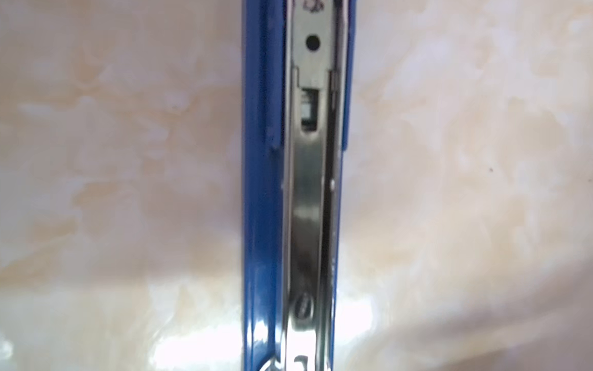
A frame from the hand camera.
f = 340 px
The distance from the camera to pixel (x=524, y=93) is 134 mm.
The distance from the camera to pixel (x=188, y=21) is 110 mm.
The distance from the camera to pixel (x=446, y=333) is 150 mm.
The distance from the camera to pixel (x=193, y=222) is 121 mm.
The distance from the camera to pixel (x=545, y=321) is 159 mm.
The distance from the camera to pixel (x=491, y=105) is 133 mm.
